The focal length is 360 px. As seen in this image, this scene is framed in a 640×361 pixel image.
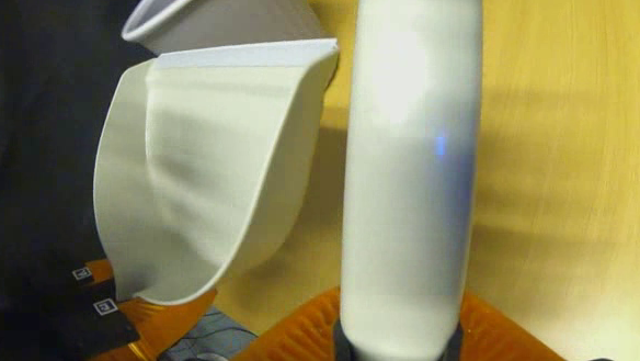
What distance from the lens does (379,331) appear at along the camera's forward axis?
0.093 meters

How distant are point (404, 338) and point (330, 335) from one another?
0.025m

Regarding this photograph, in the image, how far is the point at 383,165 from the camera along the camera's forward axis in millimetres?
84

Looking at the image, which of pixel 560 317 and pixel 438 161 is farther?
pixel 560 317

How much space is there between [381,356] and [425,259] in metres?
0.040

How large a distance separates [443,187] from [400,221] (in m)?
0.014

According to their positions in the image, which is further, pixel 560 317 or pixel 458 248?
pixel 560 317

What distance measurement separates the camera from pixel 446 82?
0.077m

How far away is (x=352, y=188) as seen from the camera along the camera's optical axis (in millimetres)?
93

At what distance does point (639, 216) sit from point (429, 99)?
1.011 ft

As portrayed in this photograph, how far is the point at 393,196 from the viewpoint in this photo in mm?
85

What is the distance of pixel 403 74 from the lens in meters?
0.079

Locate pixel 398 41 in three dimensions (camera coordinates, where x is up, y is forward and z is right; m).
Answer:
(0.039, 0.078, 0.018)

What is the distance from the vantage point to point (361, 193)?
9.0 centimetres

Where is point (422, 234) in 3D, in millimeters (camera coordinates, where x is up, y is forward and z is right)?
(-16, 84, 25)

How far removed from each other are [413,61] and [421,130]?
19 millimetres

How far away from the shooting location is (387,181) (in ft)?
0.277

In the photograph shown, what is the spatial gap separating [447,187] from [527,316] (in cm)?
28.6

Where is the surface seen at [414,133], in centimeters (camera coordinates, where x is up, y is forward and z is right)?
(1.3, 8.0, 2.2)

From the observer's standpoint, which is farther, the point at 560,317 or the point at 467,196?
the point at 560,317

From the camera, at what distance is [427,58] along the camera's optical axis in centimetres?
7.7
